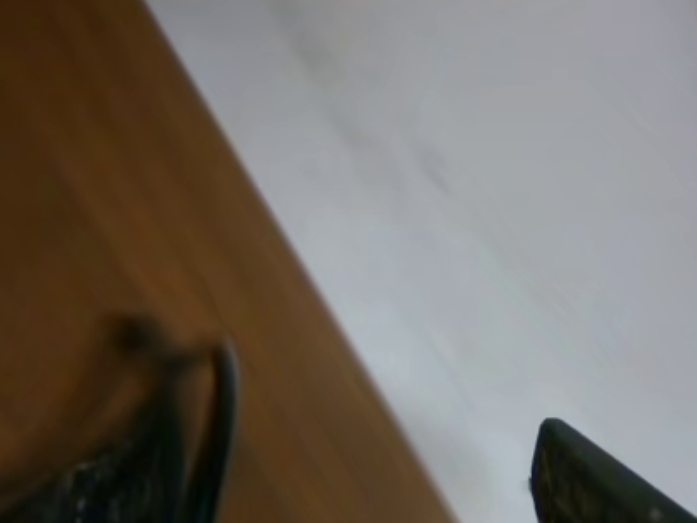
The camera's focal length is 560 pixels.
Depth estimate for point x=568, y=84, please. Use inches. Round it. 11 inches.
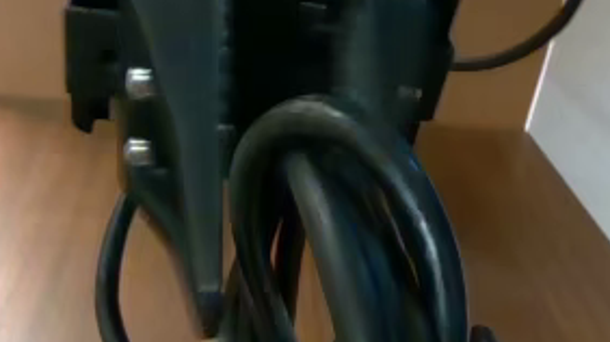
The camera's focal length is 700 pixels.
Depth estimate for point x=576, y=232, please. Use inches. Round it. 35 inches.
